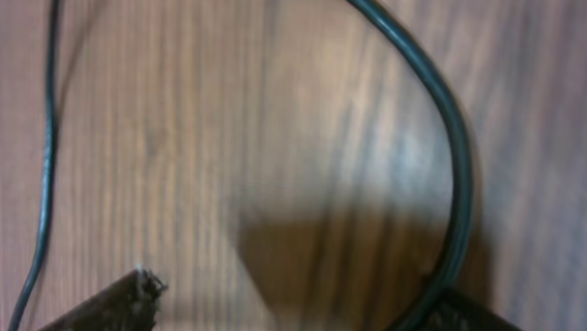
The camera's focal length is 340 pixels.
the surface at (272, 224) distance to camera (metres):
0.120
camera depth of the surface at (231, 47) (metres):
0.122
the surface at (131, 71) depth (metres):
0.148
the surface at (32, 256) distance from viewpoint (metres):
0.202
